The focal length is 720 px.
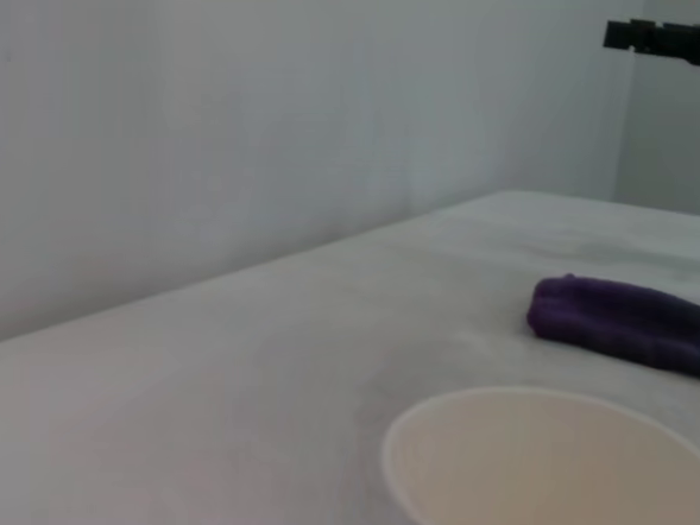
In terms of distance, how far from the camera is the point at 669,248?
2.071ft

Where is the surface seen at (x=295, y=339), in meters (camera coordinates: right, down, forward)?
(-0.033, 0.046, 0.432)

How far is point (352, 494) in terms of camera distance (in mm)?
289

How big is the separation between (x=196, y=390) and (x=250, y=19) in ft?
0.90

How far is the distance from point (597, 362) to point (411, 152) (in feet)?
1.10

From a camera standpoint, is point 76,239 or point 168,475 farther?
point 76,239

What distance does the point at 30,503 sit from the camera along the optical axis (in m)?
0.28

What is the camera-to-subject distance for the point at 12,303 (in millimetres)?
429

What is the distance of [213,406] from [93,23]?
23.6 cm

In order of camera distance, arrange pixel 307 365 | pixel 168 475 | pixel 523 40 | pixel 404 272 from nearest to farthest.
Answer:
pixel 168 475
pixel 307 365
pixel 404 272
pixel 523 40

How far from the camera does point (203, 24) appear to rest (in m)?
0.48

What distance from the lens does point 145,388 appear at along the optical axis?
0.37 meters

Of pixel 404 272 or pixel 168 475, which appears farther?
pixel 404 272

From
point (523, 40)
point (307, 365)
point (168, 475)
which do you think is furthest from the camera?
point (523, 40)

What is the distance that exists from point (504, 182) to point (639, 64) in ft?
1.02

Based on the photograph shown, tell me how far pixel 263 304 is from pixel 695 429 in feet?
0.87

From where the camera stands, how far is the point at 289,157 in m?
0.57

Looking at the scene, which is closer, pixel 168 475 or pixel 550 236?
pixel 168 475

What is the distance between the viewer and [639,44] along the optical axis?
0.49 metres

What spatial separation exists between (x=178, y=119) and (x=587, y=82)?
613 millimetres

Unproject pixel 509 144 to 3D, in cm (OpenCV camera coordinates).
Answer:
(18.0, -13.4, 82.5)

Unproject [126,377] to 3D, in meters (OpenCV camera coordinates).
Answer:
(-0.117, 0.060, 0.380)

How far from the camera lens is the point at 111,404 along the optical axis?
35.4 centimetres
